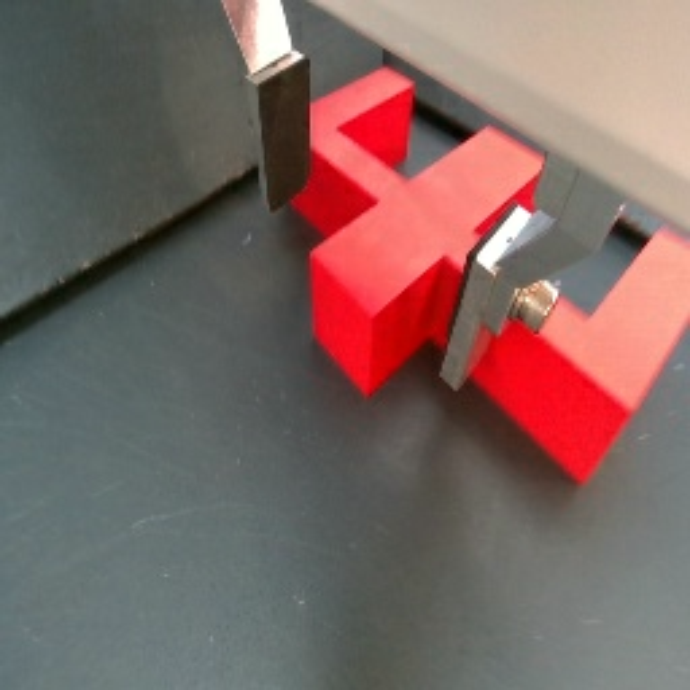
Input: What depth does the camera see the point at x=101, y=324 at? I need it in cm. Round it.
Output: 16cm
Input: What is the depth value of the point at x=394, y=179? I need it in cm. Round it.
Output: 16cm
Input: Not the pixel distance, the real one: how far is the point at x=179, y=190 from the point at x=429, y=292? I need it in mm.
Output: 117mm
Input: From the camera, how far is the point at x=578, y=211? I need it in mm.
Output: 89mm
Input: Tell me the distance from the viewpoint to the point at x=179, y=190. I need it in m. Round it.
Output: 0.19m
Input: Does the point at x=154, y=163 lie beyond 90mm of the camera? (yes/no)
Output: yes
